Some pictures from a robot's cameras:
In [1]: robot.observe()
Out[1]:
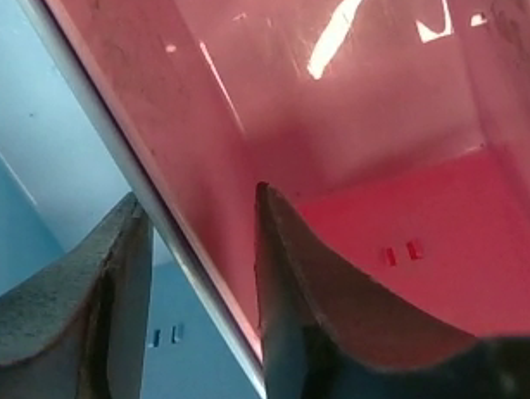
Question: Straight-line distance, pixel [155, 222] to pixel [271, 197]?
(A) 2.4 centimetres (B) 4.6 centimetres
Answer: A

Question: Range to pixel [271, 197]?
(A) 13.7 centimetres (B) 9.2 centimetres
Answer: A

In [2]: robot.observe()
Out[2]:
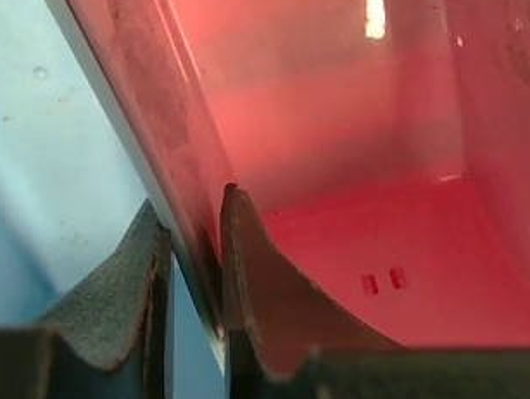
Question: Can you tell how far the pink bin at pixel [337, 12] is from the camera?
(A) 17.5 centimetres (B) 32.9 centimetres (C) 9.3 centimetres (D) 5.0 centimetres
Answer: A

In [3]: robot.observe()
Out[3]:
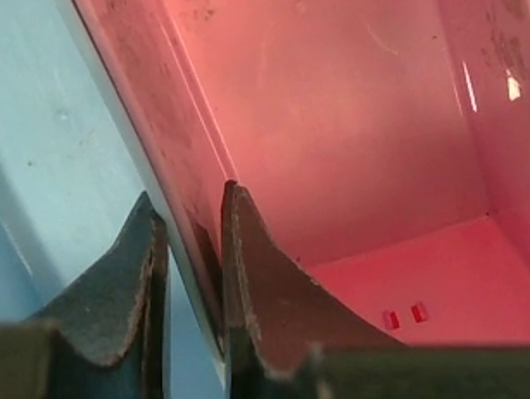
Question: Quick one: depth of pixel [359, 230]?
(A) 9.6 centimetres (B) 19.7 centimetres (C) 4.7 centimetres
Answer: B

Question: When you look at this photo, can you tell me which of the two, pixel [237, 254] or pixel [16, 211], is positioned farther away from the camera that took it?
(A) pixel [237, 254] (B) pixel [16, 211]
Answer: B

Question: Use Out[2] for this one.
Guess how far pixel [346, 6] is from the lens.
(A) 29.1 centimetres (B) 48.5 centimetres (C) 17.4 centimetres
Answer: C

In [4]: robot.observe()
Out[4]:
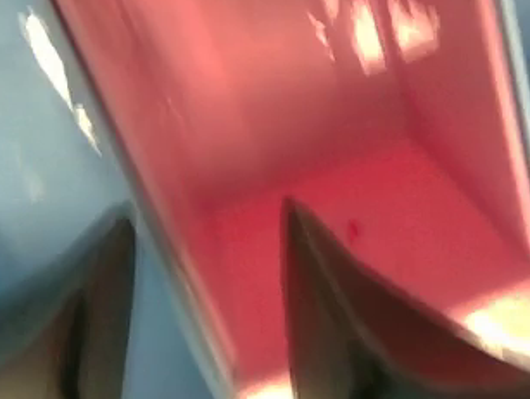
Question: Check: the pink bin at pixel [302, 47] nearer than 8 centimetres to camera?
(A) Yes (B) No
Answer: B

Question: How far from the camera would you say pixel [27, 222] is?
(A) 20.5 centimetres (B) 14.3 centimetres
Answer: A

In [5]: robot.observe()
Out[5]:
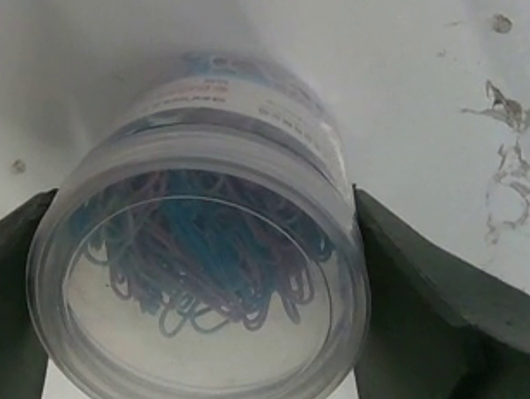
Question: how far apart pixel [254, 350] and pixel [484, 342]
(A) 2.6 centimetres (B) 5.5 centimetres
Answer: B

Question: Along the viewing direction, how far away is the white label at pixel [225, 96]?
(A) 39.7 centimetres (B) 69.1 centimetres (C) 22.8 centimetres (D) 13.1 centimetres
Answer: D

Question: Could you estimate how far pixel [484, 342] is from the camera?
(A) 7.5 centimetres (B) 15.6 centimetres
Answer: A

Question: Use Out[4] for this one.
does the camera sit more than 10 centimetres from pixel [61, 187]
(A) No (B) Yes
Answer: B

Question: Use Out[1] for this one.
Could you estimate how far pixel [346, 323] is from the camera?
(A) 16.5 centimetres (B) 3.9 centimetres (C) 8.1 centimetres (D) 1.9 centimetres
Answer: C

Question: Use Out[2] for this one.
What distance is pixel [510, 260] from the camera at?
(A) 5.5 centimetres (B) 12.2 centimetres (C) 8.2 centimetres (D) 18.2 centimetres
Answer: D

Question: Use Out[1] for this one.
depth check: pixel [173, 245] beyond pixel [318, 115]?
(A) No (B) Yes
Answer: A

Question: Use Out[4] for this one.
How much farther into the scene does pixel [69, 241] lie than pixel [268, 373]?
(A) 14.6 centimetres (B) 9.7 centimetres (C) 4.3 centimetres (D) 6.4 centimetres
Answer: C

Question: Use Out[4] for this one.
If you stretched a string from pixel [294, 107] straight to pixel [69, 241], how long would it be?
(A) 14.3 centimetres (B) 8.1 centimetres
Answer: B

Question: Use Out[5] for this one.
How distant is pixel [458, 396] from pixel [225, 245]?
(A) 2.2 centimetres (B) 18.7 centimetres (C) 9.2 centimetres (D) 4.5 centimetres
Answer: D

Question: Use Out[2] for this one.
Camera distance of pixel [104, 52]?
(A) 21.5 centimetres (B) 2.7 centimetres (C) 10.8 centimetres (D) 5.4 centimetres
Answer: C

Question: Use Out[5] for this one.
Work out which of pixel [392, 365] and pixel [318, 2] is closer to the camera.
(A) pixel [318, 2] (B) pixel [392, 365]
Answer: B

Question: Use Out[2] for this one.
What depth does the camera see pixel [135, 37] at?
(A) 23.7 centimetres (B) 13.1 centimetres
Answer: B

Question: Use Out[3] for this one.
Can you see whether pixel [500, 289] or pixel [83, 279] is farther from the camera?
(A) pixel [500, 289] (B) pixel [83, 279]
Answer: A

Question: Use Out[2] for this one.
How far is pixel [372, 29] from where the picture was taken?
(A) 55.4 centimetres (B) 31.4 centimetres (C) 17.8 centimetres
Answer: C

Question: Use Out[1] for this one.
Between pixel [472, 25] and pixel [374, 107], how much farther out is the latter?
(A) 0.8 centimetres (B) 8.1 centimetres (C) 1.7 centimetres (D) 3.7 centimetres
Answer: D

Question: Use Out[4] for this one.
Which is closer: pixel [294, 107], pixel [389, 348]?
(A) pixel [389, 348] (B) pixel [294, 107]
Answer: A

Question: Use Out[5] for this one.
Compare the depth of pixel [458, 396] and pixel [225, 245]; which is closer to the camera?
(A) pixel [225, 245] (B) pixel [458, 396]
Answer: B

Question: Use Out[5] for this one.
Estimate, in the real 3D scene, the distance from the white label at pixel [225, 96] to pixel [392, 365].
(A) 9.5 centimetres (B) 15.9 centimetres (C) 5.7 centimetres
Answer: C

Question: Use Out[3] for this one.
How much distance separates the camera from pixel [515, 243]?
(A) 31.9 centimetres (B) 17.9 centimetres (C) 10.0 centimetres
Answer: B

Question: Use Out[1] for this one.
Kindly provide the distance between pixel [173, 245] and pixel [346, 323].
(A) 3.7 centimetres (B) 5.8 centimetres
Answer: B

